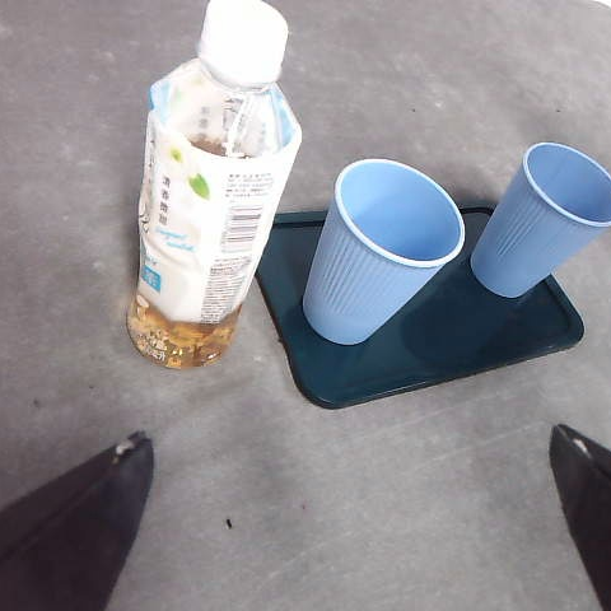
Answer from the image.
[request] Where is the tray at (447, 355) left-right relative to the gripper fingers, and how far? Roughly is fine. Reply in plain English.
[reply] The lateral move that lines the hand up with the tray at (447, 355) is 7 cm to the right.
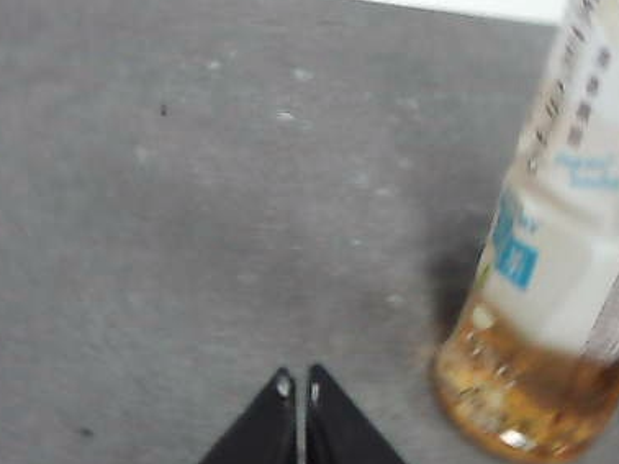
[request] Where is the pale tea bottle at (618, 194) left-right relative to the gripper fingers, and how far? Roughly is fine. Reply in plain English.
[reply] The lateral move that lines the hand up with the pale tea bottle at (618, 194) is 9 cm to the right.
